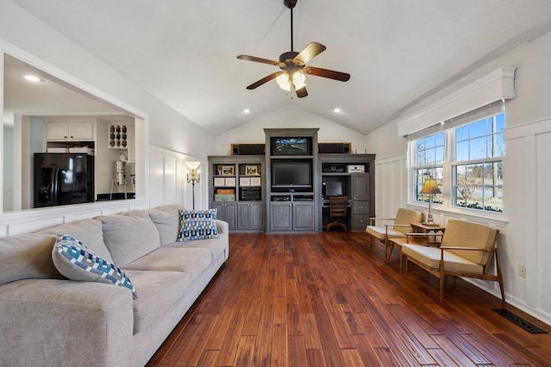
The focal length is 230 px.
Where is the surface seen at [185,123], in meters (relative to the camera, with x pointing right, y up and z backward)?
(-1.79, 1.20, -4.64)

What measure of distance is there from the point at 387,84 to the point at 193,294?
388 centimetres

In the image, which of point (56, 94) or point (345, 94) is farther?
point (345, 94)

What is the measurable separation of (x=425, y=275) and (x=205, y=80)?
167 inches

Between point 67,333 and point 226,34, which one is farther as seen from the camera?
point 226,34

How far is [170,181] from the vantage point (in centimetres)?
400

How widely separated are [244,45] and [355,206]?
4330 millimetres

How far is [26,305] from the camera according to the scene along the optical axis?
1.20 metres

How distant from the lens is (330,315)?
81.6 inches

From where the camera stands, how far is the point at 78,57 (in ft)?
7.36

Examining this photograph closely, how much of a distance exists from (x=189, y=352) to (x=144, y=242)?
1226 mm

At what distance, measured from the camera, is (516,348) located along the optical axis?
63.4 inches

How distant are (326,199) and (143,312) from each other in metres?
4.96

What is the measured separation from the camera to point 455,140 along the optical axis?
3123 mm

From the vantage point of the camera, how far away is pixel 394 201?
4.71 m

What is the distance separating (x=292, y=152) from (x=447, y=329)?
172 inches

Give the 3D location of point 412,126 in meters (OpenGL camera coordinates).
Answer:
(2.31, 0.96, -3.79)

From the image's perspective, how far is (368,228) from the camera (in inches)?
164

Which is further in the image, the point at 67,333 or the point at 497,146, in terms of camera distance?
the point at 497,146

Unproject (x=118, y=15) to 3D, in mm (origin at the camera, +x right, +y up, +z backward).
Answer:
(-1421, 1525, -2129)

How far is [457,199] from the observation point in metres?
3.11

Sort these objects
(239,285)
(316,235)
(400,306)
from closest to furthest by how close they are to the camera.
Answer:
(400,306) < (239,285) < (316,235)

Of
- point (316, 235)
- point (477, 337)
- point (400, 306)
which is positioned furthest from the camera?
point (316, 235)
